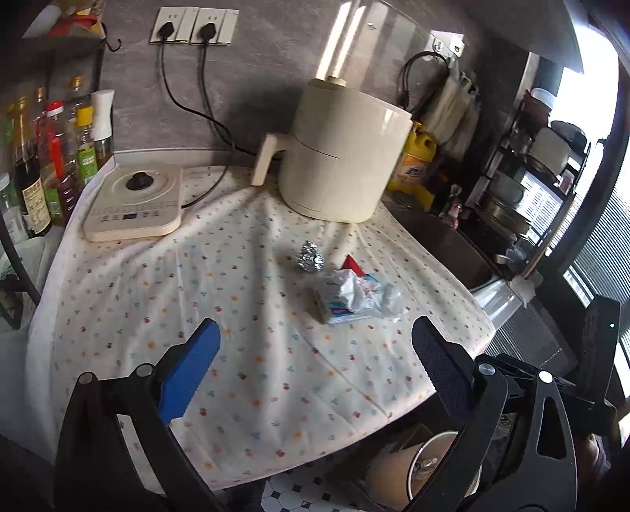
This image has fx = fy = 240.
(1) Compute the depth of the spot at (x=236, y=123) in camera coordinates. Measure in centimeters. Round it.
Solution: About 48 cm
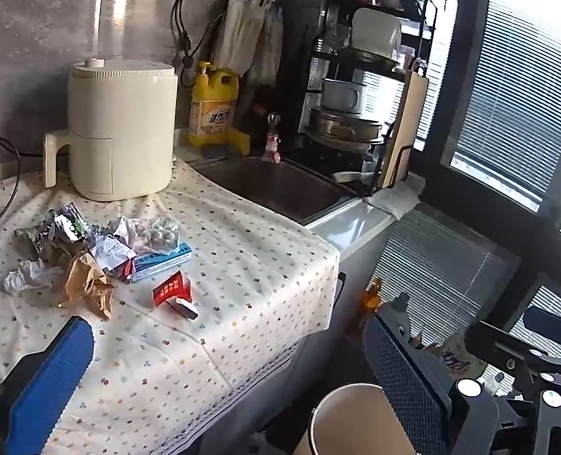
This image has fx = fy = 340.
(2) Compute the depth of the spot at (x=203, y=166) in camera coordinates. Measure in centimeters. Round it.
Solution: About 84 cm
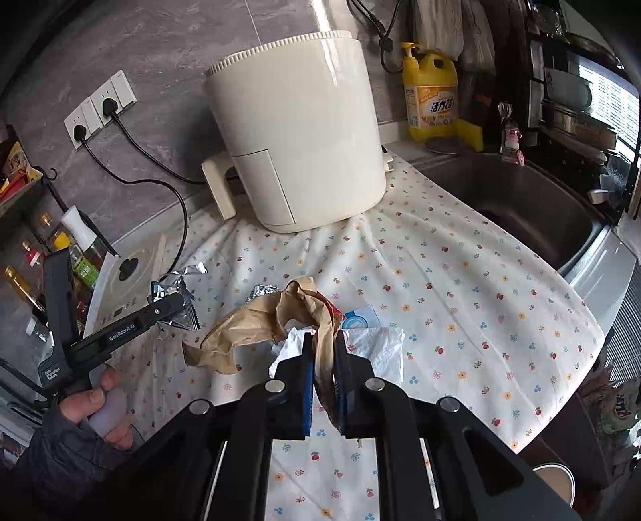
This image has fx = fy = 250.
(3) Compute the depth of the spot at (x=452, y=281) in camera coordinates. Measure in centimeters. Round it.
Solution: About 24 cm
